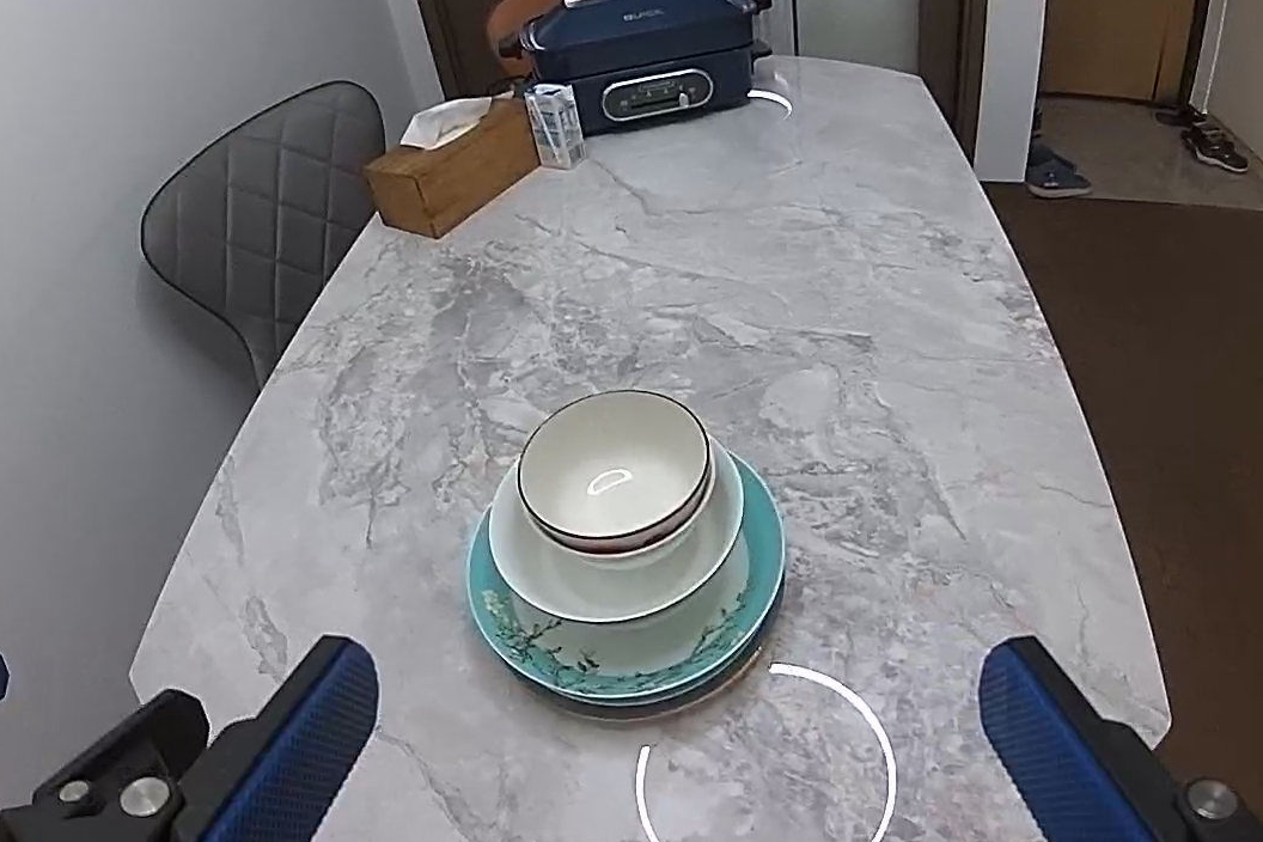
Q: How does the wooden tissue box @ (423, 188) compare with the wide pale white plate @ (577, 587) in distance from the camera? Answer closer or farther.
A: farther
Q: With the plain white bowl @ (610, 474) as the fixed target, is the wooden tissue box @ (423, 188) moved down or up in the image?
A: down
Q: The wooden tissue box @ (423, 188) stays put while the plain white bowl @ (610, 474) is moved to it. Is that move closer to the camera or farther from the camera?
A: farther
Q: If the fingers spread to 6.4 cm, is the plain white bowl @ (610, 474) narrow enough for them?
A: No
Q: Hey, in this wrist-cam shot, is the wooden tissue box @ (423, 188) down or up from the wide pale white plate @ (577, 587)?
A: up
